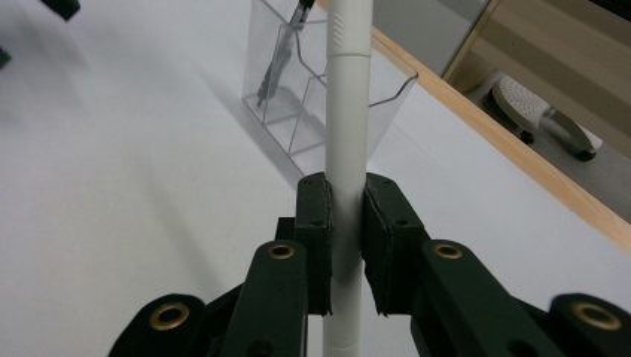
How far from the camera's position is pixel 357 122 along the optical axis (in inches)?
3.63

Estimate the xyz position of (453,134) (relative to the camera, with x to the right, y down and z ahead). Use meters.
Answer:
(0.158, -0.051, 0.367)

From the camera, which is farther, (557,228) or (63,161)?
(557,228)

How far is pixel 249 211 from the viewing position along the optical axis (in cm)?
23.6

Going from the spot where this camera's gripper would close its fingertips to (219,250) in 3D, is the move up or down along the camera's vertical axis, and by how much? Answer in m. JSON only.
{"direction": "down", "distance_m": 0.039}

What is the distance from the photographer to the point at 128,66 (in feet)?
0.986

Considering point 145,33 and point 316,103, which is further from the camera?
point 145,33

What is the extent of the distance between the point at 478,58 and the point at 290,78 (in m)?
1.592

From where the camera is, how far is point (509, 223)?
0.299m

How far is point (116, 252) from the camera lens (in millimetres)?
194

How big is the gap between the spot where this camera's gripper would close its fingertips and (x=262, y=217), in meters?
0.133

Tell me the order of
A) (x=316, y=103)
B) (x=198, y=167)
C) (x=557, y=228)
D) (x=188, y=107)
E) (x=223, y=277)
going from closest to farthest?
1. (x=223, y=277)
2. (x=316, y=103)
3. (x=198, y=167)
4. (x=188, y=107)
5. (x=557, y=228)

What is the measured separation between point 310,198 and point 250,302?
0.126 feet

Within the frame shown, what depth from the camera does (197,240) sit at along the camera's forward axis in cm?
21.2

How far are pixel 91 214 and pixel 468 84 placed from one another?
73.50 inches

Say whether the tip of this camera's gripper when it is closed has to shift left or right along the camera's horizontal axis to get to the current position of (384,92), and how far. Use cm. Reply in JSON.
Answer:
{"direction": "right", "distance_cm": 4.4}

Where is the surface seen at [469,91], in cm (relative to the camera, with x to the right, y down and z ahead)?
(87.4, -49.4, 181.1)

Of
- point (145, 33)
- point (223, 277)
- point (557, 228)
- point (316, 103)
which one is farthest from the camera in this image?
point (145, 33)

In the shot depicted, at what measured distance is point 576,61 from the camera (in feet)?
3.635

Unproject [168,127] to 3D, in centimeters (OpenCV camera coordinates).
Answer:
(-12.0, -4.3, 26.6)

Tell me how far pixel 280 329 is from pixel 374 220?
0.044m

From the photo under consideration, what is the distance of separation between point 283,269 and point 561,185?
456mm

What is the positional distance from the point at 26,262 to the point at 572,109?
1517 millimetres

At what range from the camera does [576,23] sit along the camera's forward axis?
1.066 metres

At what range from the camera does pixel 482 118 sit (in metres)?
0.449

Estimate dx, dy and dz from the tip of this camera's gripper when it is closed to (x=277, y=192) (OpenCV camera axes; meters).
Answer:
(-0.038, 0.002, 0.141)

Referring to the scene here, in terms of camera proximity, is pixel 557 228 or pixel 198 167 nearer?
pixel 198 167
